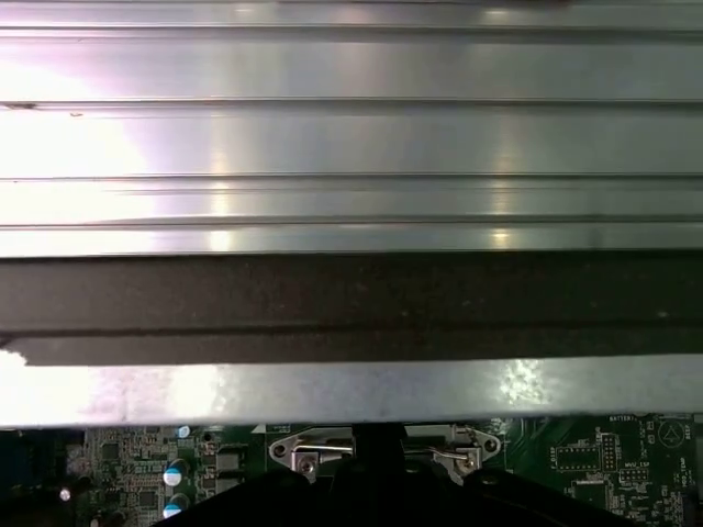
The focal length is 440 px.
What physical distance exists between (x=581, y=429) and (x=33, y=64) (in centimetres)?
32.3

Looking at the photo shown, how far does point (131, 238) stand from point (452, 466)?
0.619 feet

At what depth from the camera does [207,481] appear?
0.621 ft

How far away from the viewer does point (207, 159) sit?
0.733 feet

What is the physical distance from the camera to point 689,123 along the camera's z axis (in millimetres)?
224

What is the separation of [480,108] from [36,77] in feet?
0.751

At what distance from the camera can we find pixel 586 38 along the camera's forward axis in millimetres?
223

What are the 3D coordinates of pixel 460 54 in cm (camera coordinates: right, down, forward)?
(5.7, -11.1, 22.4)

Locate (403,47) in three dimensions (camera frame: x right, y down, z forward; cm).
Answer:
(2.7, -11.5, 22.4)

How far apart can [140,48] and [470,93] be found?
6.79 inches

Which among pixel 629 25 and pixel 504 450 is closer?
pixel 504 450

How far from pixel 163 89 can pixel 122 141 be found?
0.034 metres

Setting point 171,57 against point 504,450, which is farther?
point 171,57

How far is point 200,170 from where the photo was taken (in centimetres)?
22.3

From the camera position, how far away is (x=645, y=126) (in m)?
0.223

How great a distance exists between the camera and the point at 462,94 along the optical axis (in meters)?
0.224

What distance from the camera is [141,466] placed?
0.190m

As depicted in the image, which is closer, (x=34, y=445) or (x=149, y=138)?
(x=34, y=445)

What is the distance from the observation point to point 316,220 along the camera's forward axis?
221 mm

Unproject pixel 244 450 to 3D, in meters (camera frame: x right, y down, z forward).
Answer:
(-0.047, 0.081, 0.191)

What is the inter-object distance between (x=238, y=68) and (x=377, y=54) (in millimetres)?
72
